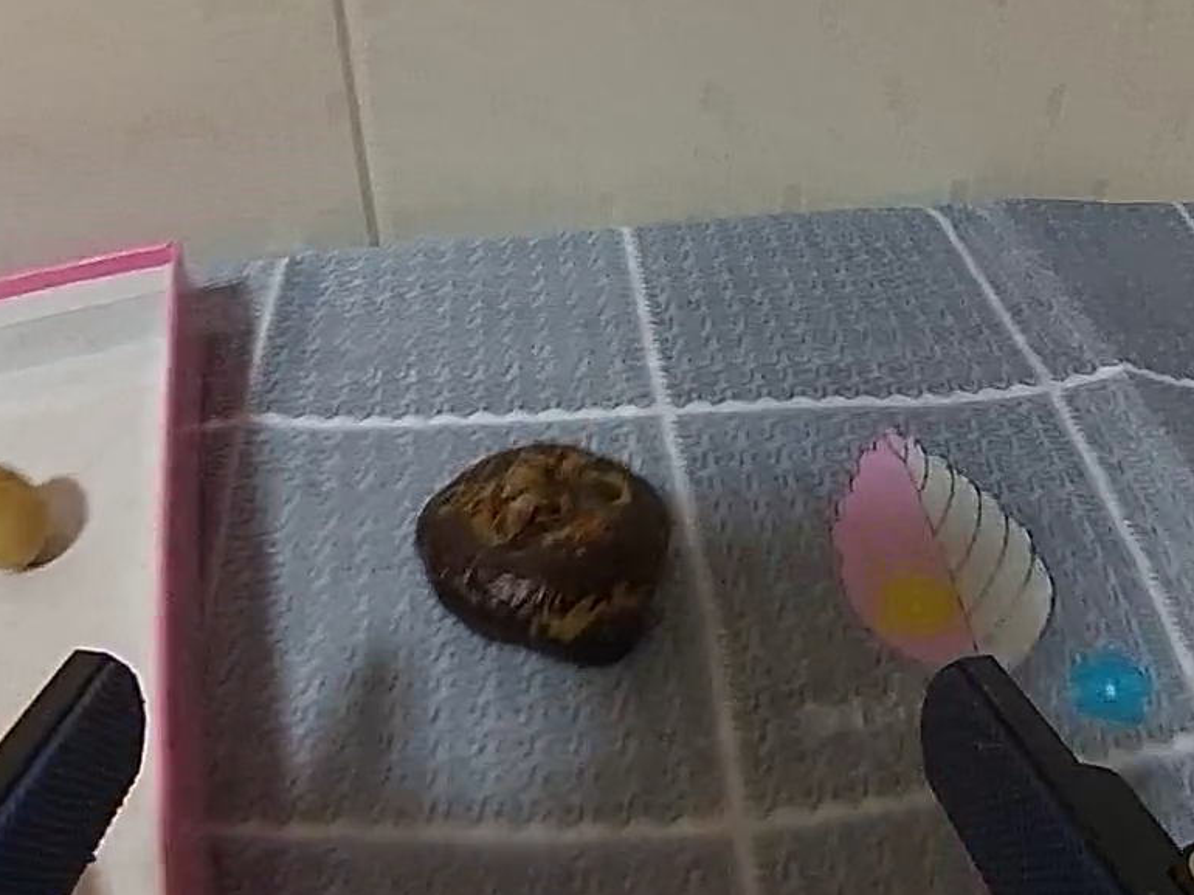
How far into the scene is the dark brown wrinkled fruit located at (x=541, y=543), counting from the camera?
Around 0.168 meters.

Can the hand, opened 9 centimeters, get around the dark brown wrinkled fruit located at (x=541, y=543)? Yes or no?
Yes.

